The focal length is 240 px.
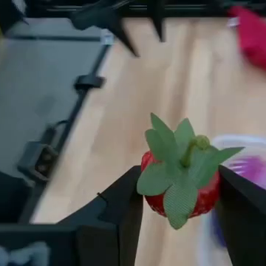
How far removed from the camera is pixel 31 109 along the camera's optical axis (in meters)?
1.69

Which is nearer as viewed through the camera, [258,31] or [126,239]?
[126,239]

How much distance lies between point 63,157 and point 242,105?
30.4 centimetres

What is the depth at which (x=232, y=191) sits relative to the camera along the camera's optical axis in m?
0.08

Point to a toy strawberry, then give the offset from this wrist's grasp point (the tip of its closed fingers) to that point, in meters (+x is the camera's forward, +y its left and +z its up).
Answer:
(179,185), offset (-0.029, 0.005, 0.002)

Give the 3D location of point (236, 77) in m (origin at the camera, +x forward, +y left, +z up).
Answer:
(0.421, -0.189, 0.101)

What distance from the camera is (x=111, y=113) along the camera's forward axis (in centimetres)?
42.5

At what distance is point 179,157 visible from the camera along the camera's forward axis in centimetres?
8.2

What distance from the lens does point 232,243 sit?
79 mm

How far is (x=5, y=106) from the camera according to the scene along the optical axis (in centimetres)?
174.7

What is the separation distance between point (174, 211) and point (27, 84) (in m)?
1.99

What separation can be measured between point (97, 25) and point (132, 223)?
0.30 meters

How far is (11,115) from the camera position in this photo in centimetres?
168.7

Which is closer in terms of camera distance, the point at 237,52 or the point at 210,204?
the point at 210,204

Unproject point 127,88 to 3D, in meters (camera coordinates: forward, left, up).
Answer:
(0.454, 0.009, 0.084)

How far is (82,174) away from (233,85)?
0.30m

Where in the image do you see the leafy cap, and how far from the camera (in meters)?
(179, 166), 0.081 meters

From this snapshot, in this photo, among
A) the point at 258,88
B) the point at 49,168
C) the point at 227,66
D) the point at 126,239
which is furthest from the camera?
the point at 227,66

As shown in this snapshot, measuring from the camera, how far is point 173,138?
0.09 meters
